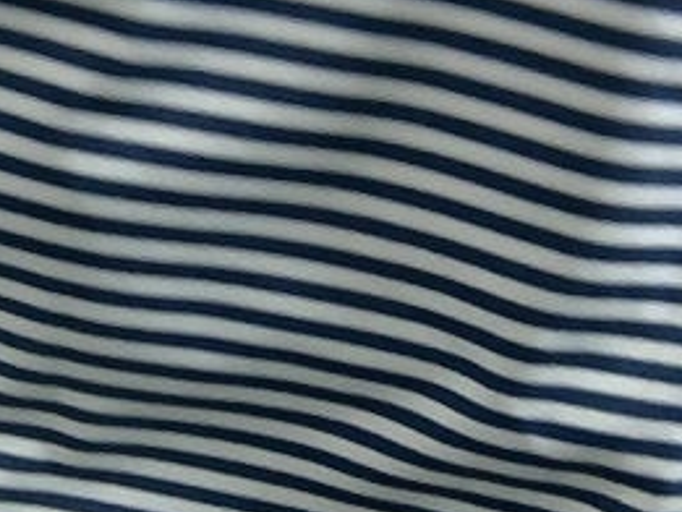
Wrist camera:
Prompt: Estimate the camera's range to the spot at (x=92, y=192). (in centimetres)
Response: approximately 21.2 centimeters

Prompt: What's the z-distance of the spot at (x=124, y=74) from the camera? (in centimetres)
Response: approximately 20.8 centimeters

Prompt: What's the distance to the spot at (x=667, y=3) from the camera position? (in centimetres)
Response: approximately 20.6 centimeters

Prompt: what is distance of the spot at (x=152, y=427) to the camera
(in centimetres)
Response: approximately 23.3 centimeters

